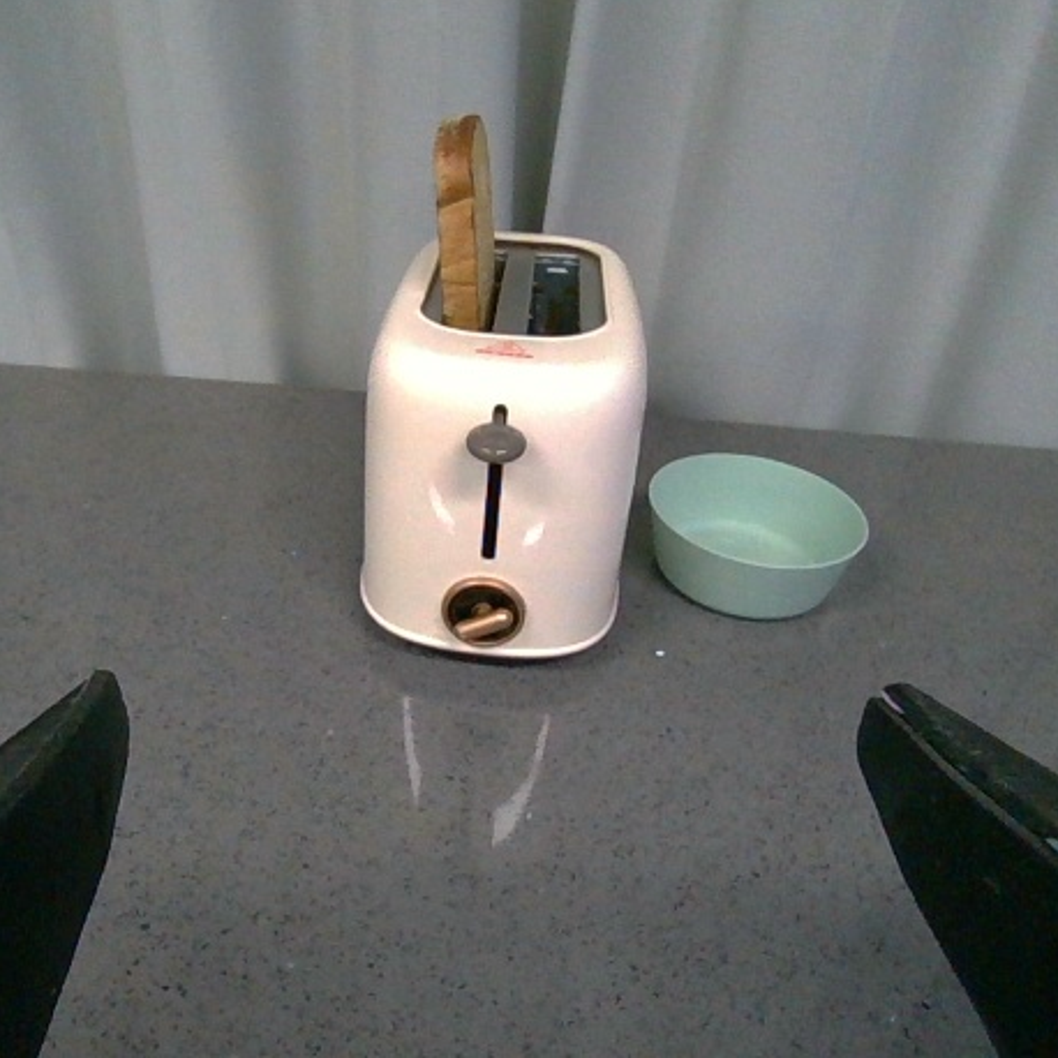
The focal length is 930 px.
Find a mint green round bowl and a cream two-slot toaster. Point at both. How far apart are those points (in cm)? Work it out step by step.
Mint green round bowl: at (758, 532), depth ≈ 56.4 cm
Cream two-slot toaster: at (495, 493), depth ≈ 39.4 cm
Offset across the image ≈ 18.0 cm
Depth offset = 56.4 − 39.4 = 17.0 cm
Total distance = √(offset across the image² + depth offset²) = √(18.0² + 17.0²) = 24.8 cm
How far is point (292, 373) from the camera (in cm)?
75.2
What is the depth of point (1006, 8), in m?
0.542
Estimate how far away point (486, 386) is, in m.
0.379
